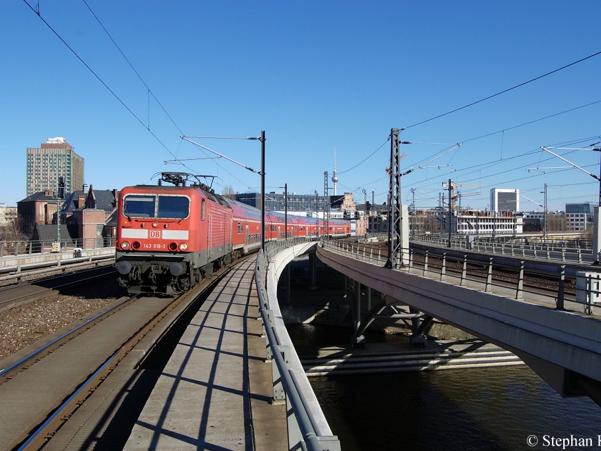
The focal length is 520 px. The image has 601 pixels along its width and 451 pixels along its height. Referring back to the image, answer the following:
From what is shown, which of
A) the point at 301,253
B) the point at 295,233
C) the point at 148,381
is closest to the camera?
the point at 148,381

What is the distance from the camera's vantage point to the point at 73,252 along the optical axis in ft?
116

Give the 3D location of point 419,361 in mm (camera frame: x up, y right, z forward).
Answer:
(-7659, 6671, 28871)

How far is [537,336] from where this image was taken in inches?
395

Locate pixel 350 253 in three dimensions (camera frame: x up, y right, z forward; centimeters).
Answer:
(-172, 304, 3145)

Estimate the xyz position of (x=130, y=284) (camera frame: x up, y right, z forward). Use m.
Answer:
(-2.12, -6.13, 18.77)

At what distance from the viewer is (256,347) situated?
9.91 metres

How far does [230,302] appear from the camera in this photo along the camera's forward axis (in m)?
16.4

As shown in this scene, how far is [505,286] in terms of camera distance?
1264 centimetres

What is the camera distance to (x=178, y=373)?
27.8ft

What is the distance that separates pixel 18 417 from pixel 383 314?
93.3ft

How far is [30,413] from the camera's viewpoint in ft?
25.0

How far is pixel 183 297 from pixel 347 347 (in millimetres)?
14702

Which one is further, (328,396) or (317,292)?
(317,292)

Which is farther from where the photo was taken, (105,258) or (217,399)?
(105,258)

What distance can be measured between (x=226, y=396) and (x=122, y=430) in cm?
146

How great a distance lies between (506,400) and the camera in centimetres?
2364

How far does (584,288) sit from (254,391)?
6.54 m

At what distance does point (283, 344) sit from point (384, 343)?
91.6 feet

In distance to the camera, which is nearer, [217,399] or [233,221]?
[217,399]

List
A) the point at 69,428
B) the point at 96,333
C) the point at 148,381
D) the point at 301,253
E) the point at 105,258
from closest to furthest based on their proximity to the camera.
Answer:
the point at 69,428 < the point at 148,381 < the point at 96,333 < the point at 105,258 < the point at 301,253

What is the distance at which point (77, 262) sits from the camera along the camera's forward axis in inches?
1288

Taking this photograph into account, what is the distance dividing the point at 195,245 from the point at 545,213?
50380 millimetres
